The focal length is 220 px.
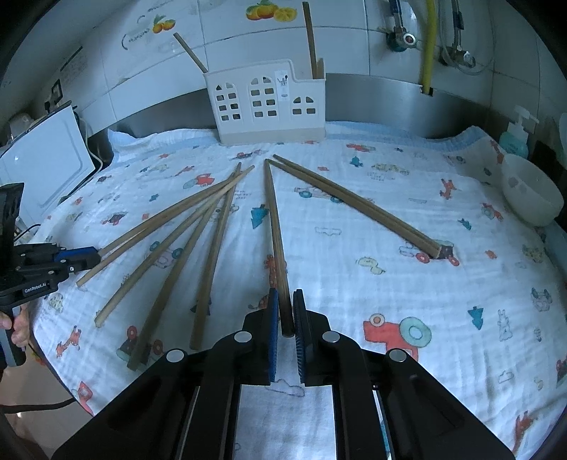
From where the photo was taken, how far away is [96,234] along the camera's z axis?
0.223m

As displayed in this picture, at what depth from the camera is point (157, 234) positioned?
0.202 meters

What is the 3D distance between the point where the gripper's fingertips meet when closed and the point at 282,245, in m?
0.050

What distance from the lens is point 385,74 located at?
0.302 meters

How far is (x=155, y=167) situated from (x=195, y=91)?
0.651ft

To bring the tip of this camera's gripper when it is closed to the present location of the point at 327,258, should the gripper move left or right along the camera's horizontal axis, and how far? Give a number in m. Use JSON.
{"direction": "right", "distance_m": 0.033}

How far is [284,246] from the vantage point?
17.3cm

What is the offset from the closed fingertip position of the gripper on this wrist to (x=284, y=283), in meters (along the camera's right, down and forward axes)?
(0.000, -0.009, 0.008)

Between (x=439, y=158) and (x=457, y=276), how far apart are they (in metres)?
0.246

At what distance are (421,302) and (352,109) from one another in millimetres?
382

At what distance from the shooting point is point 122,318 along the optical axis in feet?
0.441

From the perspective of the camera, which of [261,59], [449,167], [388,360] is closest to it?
[388,360]

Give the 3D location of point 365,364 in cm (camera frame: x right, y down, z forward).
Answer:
(2.8, 4.2, 6.2)

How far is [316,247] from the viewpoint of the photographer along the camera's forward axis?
0.555ft

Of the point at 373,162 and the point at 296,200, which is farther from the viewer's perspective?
the point at 373,162

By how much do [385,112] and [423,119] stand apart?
0.285 ft

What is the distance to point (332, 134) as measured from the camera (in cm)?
35.1

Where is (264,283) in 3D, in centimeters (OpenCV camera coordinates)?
(-1.3, 3.0, 15.1)

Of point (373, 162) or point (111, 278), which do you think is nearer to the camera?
point (111, 278)

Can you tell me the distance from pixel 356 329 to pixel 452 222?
0.154 meters

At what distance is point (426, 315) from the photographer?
0.116m

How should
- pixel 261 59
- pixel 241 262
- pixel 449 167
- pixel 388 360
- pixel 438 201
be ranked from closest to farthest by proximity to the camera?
pixel 388 360 < pixel 241 262 < pixel 438 201 < pixel 449 167 < pixel 261 59

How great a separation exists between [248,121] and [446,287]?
0.350m

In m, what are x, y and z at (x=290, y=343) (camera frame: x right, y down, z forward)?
(0.005, 0.060, 0.119)

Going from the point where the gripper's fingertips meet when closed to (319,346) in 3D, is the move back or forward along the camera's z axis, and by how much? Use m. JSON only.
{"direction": "back", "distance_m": 0.053}

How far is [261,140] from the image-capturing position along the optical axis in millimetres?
341

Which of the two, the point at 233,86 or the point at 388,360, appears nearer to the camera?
the point at 388,360
